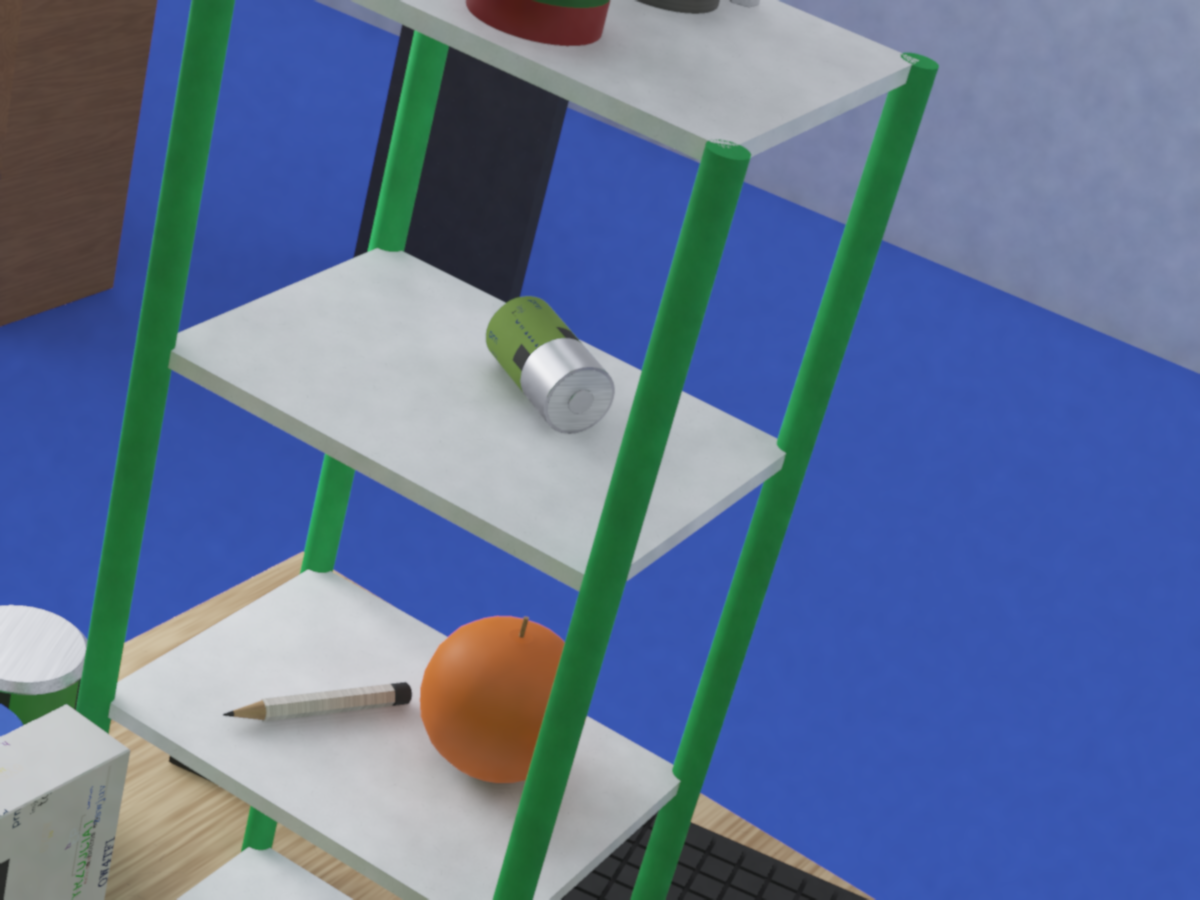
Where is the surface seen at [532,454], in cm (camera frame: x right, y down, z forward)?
(-2.8, 0.2, 97.7)

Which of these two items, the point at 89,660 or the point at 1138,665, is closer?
the point at 89,660

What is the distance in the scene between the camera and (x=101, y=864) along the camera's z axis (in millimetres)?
1065

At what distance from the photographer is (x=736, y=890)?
1338 mm

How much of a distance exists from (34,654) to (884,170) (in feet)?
1.73

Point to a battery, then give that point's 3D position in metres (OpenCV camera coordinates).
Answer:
[550,365], at (-0.021, -0.035, 0.988)

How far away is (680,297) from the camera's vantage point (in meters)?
0.84

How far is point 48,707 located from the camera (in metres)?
1.21

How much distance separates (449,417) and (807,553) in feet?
7.59

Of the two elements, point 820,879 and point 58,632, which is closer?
point 58,632

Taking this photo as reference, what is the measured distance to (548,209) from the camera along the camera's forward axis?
13.332ft

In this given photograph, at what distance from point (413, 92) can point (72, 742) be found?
326 millimetres

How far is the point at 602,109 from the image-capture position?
2.746 feet

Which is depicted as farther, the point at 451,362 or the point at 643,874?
the point at 643,874

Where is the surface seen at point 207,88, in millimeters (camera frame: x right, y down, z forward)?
(-152, -140, 920)

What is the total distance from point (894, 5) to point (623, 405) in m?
3.23

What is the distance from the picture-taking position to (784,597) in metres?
3.15

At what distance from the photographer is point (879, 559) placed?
3.30 m
